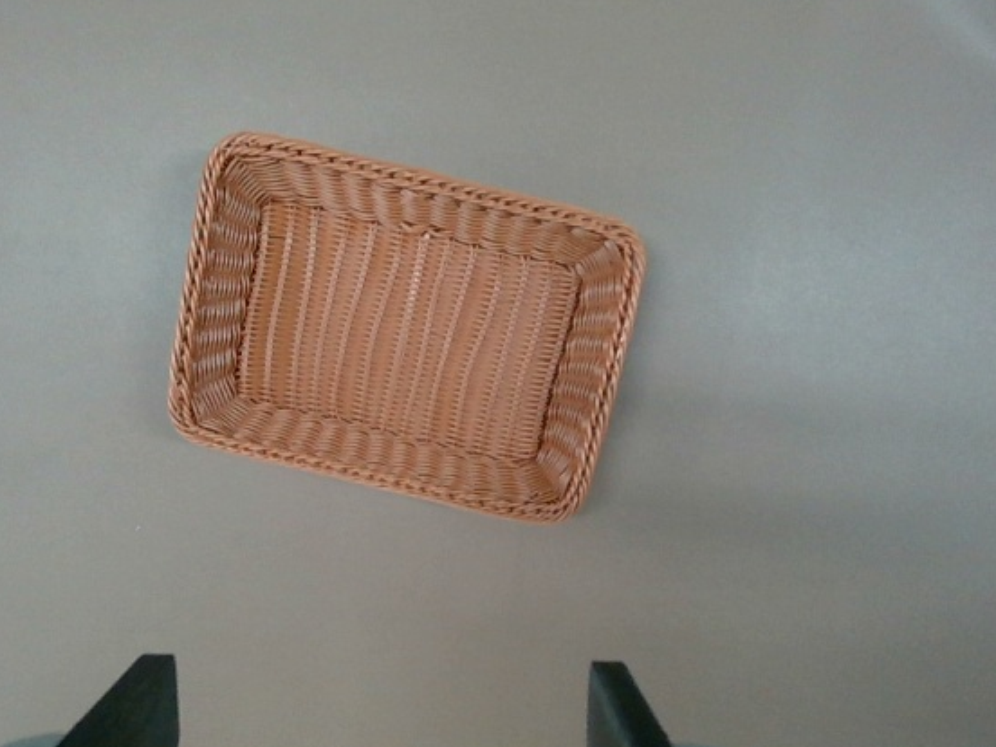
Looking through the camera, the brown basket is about 0.603m away.
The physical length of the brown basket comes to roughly 0.345m.
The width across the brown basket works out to 0.246m.
